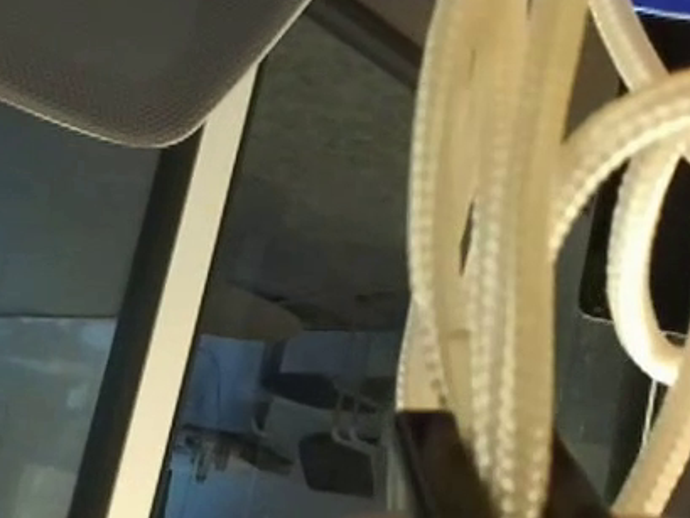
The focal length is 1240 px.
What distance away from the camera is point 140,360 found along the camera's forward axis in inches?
109.86

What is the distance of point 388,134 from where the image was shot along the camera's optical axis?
367.1 cm

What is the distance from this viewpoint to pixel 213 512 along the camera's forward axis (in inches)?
186.31

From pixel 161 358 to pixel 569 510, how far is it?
2.694 m

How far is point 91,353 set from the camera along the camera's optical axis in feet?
9.547

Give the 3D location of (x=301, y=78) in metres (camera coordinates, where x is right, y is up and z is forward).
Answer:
(-0.123, 0.484, 3.365)

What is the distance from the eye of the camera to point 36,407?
2967mm

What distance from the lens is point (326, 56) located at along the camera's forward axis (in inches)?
129.70

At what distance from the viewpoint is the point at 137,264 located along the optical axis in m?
2.898

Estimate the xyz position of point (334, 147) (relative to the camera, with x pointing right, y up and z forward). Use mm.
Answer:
(-35, 327, 3689)

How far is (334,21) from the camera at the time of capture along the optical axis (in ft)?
10.377

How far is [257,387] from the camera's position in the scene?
15.586ft

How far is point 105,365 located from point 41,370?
0.760 feet

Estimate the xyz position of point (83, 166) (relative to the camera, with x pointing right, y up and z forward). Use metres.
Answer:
(-0.668, 0.236, 3.129)
